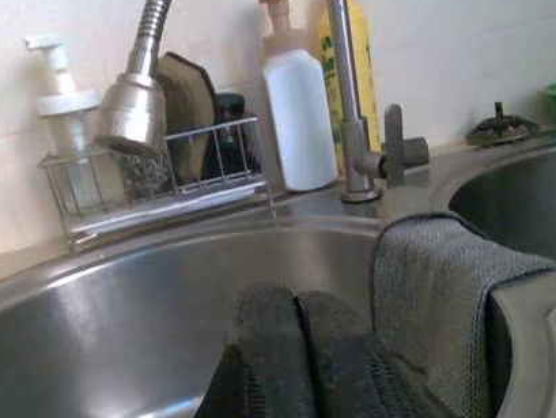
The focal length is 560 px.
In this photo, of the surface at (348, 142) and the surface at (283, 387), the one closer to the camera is the surface at (283, 387).
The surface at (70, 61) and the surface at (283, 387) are 51 cm apart.
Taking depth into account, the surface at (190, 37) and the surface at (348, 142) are 19 cm apart.
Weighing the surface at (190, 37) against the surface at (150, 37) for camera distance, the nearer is the surface at (150, 37).
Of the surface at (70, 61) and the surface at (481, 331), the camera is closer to the surface at (481, 331).
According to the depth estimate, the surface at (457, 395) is 30 cm from the camera.
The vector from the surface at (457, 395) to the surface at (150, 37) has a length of 27 cm.
